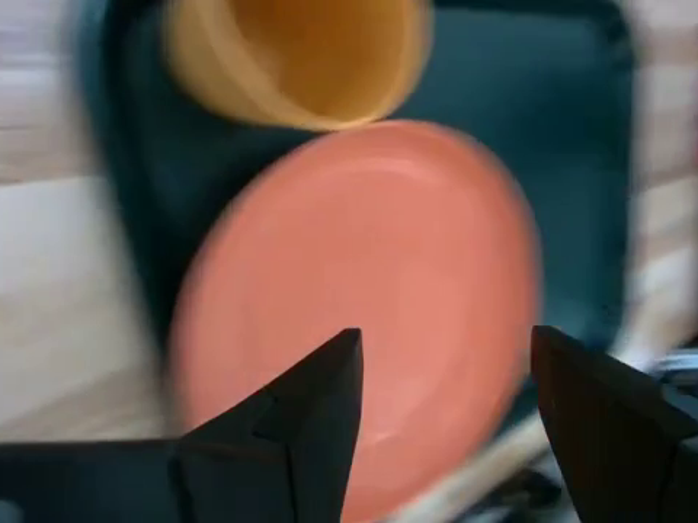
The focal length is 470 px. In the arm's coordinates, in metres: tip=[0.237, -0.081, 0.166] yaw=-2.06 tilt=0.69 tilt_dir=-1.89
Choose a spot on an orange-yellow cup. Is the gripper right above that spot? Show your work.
Orange-yellow cup: pixel (306, 64)
Going straight down, the gripper lands at: (218, 245)
Error right in the image ≈ 0.037 m
Error up in the image ≈ 0.083 m
Image right, in the arm's axes = (cos(yaw), sin(yaw)) = (cos(-2.06), sin(-2.06)) = (-0.470, -0.883)
Image up, in the arm's axes = (-sin(yaw), cos(yaw)) = (0.883, -0.470)
Move = error right × image right + error up × image up = 0.037 × (-0.470, -0.883) + 0.083 × (0.883, -0.470) = (0.056, -0.072) m
Goal = tip + move = (0.237, -0.081) + (0.056, -0.072) = (0.293, -0.153) m
Distance to move = √(0.056² + (-0.072)²) = 0.091 m
Lined up (within 0.02 m)? 0.091 ≥ 0.02, so no
